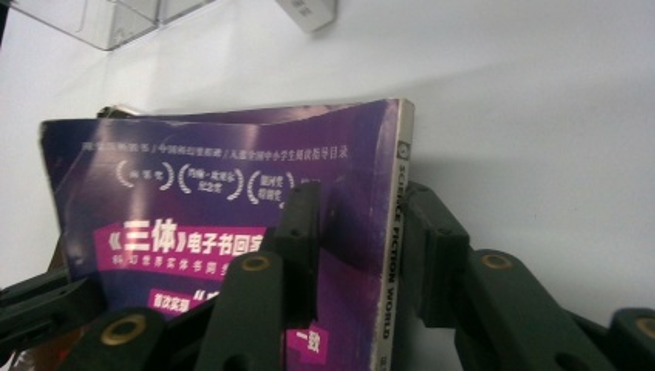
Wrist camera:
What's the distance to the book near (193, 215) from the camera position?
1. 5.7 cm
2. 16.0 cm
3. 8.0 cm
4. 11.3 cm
2
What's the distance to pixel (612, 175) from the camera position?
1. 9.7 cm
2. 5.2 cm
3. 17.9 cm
1
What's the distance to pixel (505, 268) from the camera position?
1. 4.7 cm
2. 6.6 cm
2
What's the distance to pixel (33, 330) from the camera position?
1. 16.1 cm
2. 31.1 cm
1
